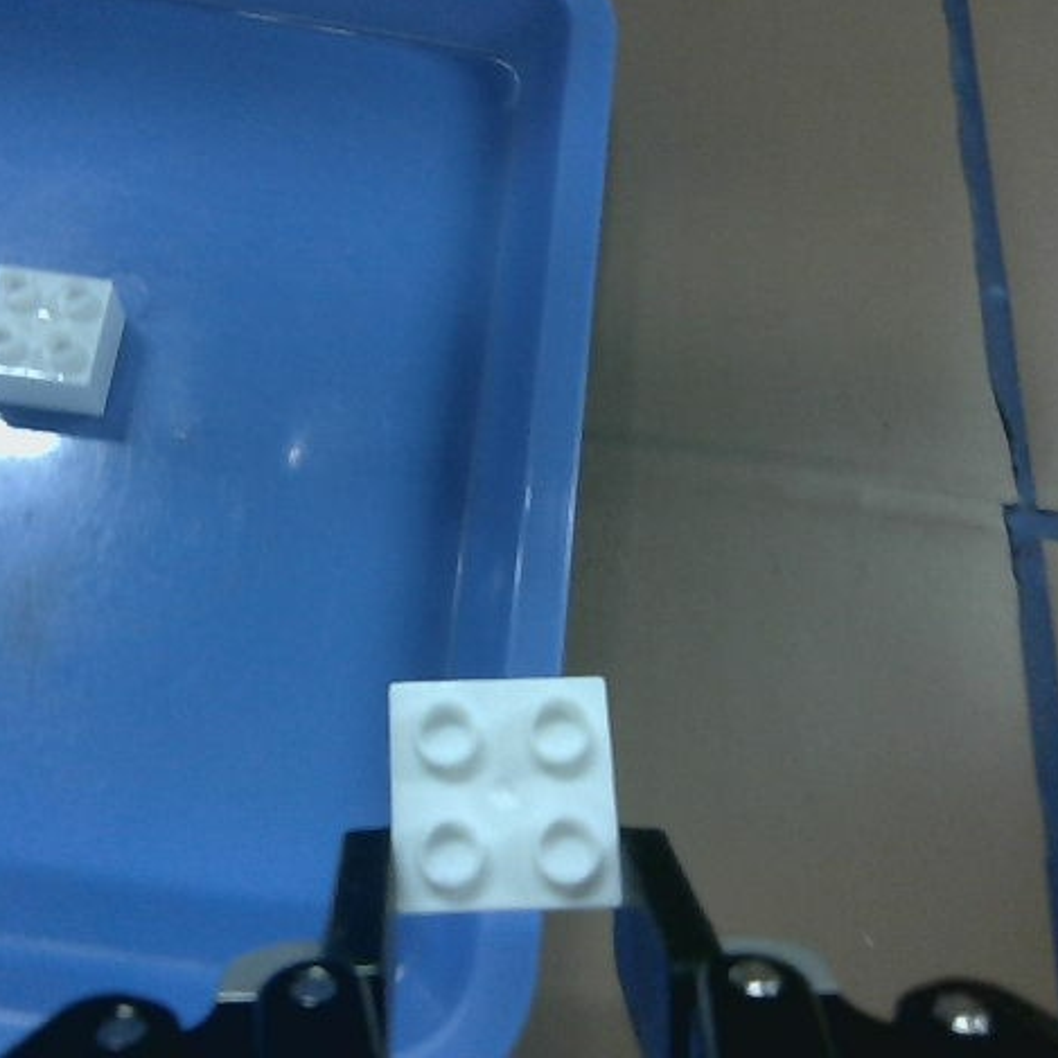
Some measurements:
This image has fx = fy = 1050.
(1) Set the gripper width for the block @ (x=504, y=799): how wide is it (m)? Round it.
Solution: around 0.03 m
